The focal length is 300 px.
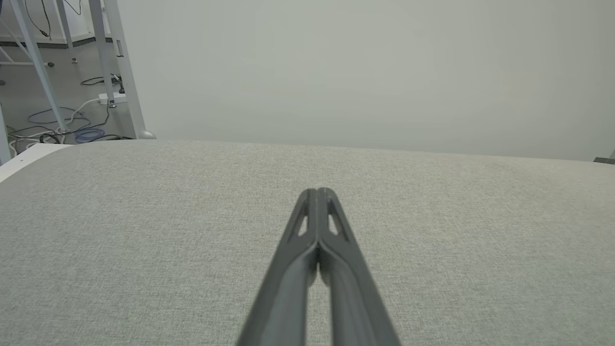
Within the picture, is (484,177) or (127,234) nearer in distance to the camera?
(127,234)

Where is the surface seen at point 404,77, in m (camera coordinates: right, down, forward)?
(0.209, -0.208, 0.639)

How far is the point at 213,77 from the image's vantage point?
658mm

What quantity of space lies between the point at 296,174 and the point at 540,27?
1.936 ft

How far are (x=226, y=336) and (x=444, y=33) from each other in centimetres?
64.4

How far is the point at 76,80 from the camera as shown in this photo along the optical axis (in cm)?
177.3

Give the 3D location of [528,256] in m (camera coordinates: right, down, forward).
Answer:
(0.223, 0.084, 0.289)

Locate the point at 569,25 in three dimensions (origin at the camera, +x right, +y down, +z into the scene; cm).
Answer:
(52.1, -29.4, 56.5)

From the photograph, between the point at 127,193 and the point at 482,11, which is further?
the point at 482,11

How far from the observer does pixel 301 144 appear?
2.431ft

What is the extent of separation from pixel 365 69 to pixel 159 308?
57.9 centimetres

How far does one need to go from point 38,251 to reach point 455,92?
0.742 metres

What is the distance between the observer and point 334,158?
442mm

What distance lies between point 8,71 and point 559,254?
2952 mm

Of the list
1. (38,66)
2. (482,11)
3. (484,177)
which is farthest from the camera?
(38,66)

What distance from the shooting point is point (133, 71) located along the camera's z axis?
66.0cm

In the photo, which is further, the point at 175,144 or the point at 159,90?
the point at 159,90

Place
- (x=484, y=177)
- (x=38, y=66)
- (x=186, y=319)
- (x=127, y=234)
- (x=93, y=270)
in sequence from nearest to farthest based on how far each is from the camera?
(x=186, y=319), (x=93, y=270), (x=127, y=234), (x=484, y=177), (x=38, y=66)

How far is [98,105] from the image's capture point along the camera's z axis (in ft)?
4.953

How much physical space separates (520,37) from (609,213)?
390mm

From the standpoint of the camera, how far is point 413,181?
39.6 centimetres

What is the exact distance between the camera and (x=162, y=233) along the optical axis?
283 millimetres

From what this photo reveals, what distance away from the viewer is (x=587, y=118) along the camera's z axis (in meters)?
0.669
